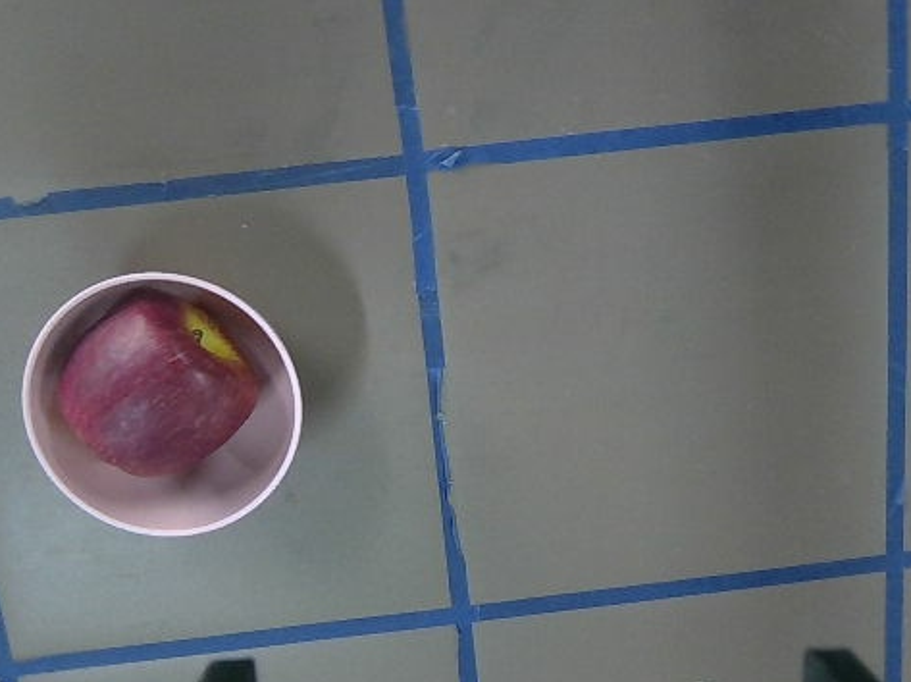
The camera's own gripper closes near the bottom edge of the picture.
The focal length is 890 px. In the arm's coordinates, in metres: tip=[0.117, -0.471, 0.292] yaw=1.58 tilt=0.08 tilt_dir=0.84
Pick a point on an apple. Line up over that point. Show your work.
Apple: at (156, 390)
Spot straight below the gripper: (454, 380)
Error right in the image ≈ -0.125 m
Error up in the image ≈ 0.014 m
Image right, in the arm's axes = (cos(yaw), sin(yaw)) = (cos(1.58), sin(1.58)) = (-0.009, 1.000)
Image up, in the arm's axes = (-sin(yaw), cos(yaw)) = (-1.000, -0.009)
Move = error right · image right + error up · image up = -0.125 · (-0.009, 1.000) + 0.014 · (-1.000, -0.009) = (-0.013, -0.125) m
New position = tip + move = (0.117, -0.471) + (-0.013, -0.125) = (0.104, -0.596) m
Length of the move = √((-0.013)² + (-0.125)²) = 0.126 m
Lined up already (within 0.02 m)? 0.126 ≥ 0.02, so no
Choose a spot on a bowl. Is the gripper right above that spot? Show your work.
Bowl: at (237, 476)
Spot straight below the gripper: (454, 380)
Error right in the image ≈ -0.103 m
Error up in the image ≈ -0.035 m
Image right, in the arm's axes = (cos(yaw), sin(yaw)) = (cos(1.58), sin(1.58)) = (-0.009, 1.000)
Image up, in the arm's axes = (-sin(yaw), cos(yaw)) = (-1.000, -0.009)
Move = error right · image right + error up · image up = -0.103 · (-0.009, 1.000) + (-0.035) · (-1.000, -0.009) = (0.036, -0.103) m
New position = tip + move = (0.117, -0.471) + (0.036, -0.103) = (0.153, -0.574) m
Length of the move = √(0.036² + (-0.103)²) = 0.109 m
Lined up (within 0.02 m)? 0.109 ≥ 0.02, so no
